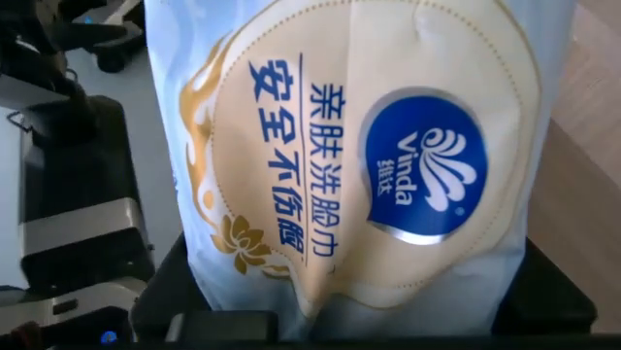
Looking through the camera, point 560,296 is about 69 mm away.
